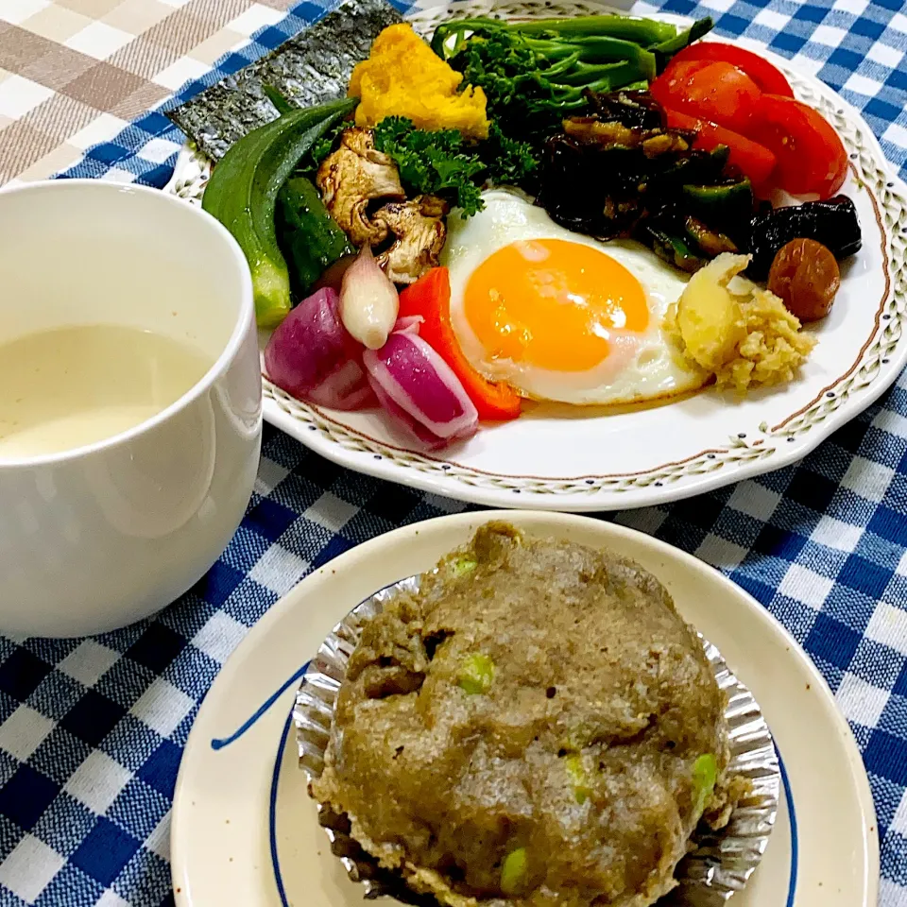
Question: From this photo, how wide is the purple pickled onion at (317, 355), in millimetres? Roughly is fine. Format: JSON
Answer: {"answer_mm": 29}

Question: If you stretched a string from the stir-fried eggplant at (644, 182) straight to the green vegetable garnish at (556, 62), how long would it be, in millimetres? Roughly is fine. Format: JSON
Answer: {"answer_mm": 66}

